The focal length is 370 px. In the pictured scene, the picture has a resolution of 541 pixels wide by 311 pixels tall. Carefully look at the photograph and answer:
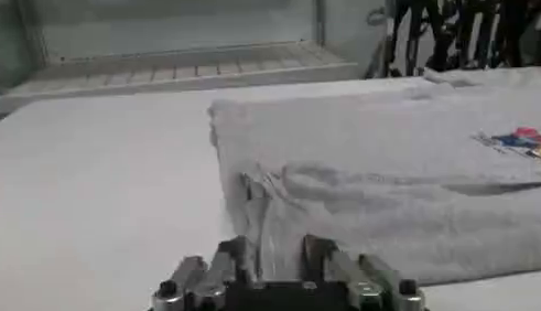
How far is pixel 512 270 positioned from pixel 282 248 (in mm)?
130

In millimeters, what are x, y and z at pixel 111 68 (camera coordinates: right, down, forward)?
(-463, -252, 1041)

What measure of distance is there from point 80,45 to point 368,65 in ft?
2.949

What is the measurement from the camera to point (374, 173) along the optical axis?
30.1 cm

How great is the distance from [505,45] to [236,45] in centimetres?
93.6

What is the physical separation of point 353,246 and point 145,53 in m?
1.152

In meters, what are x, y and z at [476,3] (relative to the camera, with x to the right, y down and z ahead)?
(0.595, -0.438, 1.078)

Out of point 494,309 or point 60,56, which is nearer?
point 494,309

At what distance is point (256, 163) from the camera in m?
0.329

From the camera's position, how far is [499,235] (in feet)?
0.748

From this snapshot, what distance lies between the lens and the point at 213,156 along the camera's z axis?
14.26 inches

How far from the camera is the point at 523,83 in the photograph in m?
0.543

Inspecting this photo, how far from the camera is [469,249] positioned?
0.719 feet

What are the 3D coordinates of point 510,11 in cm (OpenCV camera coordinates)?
(79.3, -47.5, 123.6)

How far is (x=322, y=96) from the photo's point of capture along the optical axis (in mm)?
512

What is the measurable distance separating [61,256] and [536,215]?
31.2 centimetres

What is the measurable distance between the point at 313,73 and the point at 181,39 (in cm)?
51.7

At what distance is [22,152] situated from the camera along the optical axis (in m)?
0.377

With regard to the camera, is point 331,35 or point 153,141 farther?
point 331,35

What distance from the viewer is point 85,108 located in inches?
20.11

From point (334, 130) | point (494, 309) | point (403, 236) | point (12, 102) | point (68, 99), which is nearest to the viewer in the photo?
point (494, 309)

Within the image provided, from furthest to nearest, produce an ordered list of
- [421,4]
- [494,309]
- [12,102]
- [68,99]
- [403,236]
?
[421,4], [12,102], [68,99], [403,236], [494,309]

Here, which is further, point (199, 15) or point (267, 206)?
point (199, 15)
